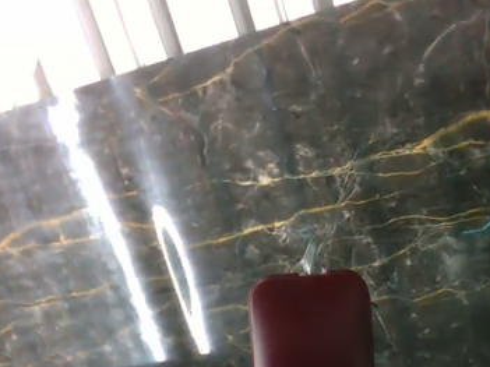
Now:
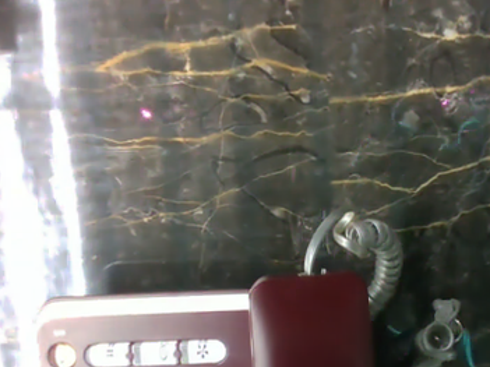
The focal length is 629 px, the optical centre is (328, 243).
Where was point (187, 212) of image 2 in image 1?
[99, 349]
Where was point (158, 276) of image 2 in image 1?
out of view
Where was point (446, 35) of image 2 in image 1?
[261, 181]
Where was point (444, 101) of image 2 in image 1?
[276, 234]
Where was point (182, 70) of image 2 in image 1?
[59, 241]
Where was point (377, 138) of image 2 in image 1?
[230, 272]
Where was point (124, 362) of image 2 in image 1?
out of view
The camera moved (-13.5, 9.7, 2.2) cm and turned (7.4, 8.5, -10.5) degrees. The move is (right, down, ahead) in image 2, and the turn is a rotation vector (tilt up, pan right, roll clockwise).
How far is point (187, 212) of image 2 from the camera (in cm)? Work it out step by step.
In image 1: (99, 349)
Lens distortion: small
Corrected for the turn = (99, 349) rotated by (-7.4, -8.5, 10.5) degrees = (-47, 388)
Shift in x = -47 - 187 = -234 px
Pixels from centre = -47 - 328 = -375 px
Depth = (focal length * move right - pixels from centre * move ahead) / shift = (629 * (-13.5) - (-375) * 2.2) / (-234) = (-8491.5 - (-825)) / (-234) = -7666.5 / (-234) = 32.8 cm
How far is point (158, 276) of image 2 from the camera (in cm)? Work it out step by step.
In image 1: out of view, so can't triangulate
Depth: about 33.8 cm
